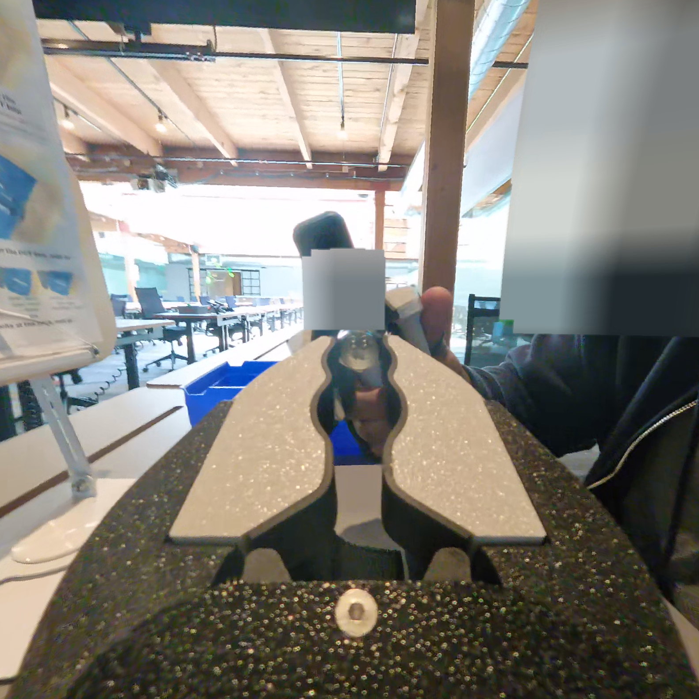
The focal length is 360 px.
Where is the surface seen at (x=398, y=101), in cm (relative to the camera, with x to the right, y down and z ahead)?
(56.5, -272.5, 416.0)

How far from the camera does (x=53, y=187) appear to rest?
0.381 meters

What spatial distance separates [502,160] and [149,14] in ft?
11.756

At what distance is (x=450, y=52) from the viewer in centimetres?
182.3

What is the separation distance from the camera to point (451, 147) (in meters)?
1.871

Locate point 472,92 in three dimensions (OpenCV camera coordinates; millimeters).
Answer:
(988, -2011, 2947)

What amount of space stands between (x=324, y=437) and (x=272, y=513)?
21 millimetres

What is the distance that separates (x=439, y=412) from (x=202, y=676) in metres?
0.067

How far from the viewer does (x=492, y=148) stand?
14.640ft

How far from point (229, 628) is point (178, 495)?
3.0cm

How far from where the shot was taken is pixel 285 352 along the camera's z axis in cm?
143.4

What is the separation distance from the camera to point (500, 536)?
0.195ft

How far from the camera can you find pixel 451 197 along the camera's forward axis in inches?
74.76

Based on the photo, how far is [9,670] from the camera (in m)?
0.199

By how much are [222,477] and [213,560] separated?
0.017 metres

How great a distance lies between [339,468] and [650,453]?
0.327 meters

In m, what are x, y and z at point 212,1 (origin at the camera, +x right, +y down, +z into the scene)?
(-0.702, -1.775, 1.998)

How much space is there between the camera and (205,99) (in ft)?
15.700
